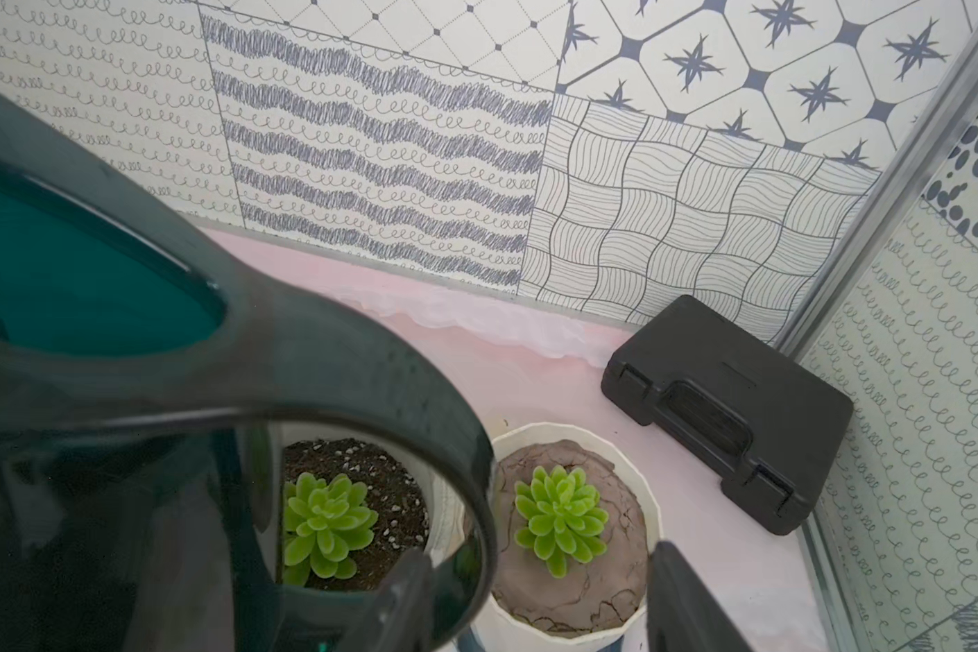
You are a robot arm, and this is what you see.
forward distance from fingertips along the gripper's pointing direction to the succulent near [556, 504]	15.5 cm
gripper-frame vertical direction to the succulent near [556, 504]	down
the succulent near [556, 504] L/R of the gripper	right
